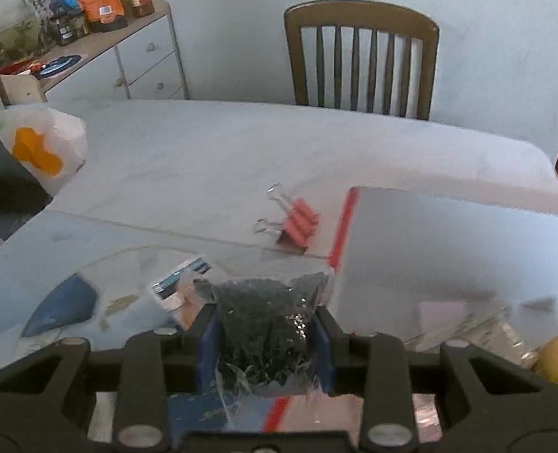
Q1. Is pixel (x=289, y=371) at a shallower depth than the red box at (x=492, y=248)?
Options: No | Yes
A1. Yes

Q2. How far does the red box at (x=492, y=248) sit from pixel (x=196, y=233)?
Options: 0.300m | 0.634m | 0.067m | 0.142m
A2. 0.300m

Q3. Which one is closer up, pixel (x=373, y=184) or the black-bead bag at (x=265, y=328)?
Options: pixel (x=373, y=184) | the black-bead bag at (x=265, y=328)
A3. the black-bead bag at (x=265, y=328)

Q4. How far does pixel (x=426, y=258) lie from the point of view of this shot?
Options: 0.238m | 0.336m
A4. 0.336m

